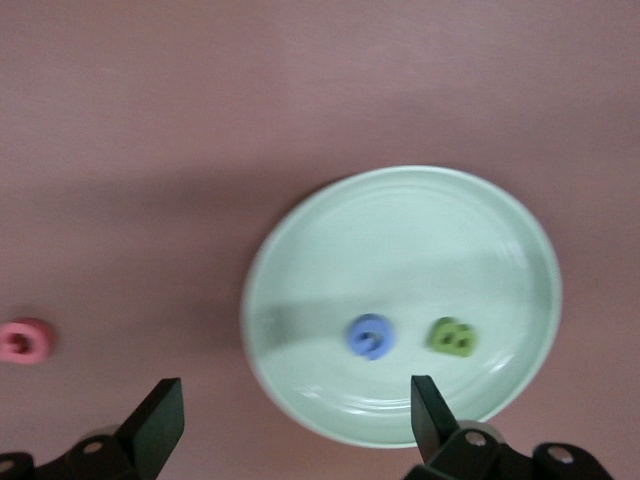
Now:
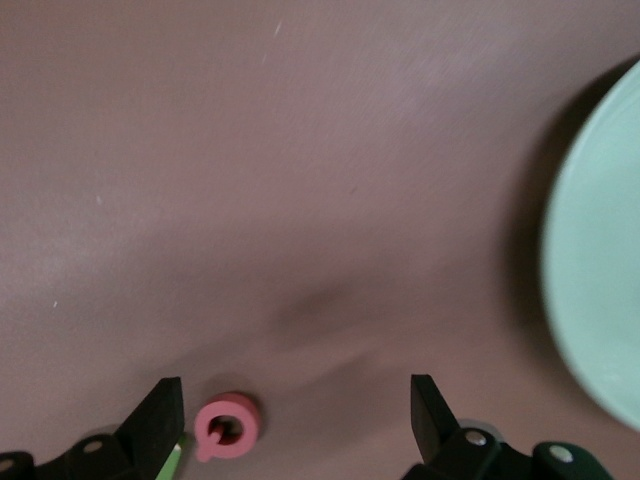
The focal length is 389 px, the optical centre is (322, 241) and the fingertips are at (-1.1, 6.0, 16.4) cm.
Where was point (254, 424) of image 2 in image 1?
[44, 345]
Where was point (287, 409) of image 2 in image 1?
[79, 339]
